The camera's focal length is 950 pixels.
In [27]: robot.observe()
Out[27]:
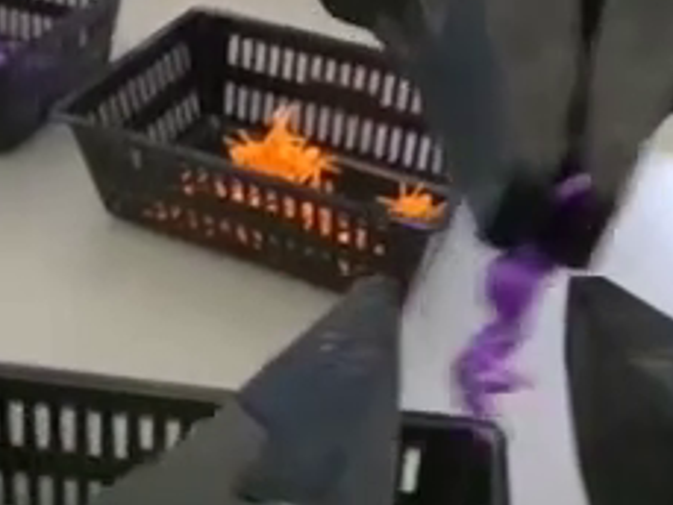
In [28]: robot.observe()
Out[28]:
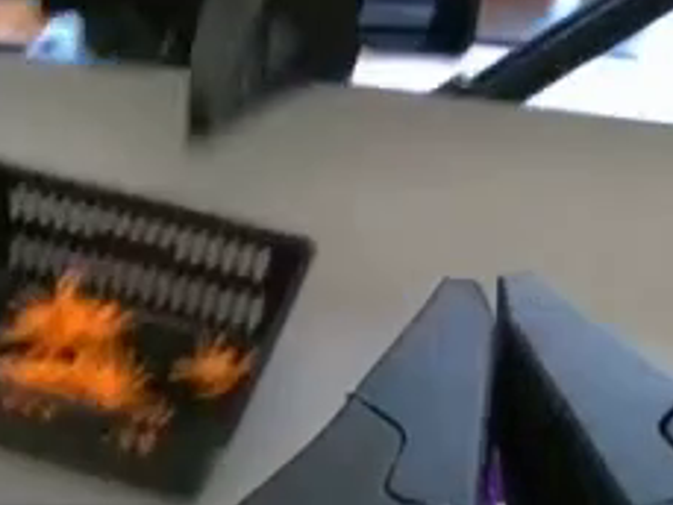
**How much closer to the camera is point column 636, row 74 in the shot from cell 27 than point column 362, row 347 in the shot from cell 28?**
31.6 cm

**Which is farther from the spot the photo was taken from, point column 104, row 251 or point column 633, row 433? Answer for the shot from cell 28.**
Point column 104, row 251

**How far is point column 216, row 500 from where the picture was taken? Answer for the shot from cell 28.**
About 35.3 cm

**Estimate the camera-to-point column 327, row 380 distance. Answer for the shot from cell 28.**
About 40.4 cm

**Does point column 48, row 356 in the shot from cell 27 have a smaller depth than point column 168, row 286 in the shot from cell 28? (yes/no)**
Yes

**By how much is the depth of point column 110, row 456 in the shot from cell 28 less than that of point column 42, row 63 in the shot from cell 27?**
6.8 cm

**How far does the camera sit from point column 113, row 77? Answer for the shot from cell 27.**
About 37.9 cm

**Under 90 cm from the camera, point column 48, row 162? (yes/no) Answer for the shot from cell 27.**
Yes

